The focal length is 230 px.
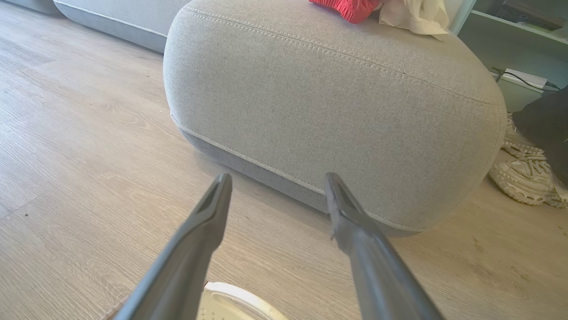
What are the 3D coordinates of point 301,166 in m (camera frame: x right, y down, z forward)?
(0.029, 0.012, 0.396)

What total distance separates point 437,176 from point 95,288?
51.8 cm

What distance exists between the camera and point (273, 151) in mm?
404

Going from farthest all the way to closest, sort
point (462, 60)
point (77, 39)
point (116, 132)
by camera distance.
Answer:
point (77, 39), point (116, 132), point (462, 60)

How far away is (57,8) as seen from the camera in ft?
3.544

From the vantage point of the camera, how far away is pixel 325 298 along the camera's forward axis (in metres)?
0.394

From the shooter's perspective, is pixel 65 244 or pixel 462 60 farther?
pixel 65 244

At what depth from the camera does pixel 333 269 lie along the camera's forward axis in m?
0.434

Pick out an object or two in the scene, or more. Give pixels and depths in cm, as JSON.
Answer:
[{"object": "large grey fabric-upholstered seat", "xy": [324, 96], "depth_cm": 31.9}, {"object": "crumpled white cloth", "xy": [417, 8], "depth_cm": 32.9}, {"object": "bright red soft clothing", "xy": [350, 1], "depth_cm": 31.3}]

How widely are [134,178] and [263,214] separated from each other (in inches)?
11.38

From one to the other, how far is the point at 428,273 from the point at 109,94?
0.971m

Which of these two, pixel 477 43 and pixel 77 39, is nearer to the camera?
pixel 77 39

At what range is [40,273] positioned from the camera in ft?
1.108

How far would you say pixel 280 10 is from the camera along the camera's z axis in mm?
346

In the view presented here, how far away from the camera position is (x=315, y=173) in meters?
0.392

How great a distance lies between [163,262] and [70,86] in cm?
94.0

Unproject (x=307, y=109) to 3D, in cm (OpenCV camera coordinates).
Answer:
(3.4, -7.4, 33.7)

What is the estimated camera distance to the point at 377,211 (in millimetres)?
382
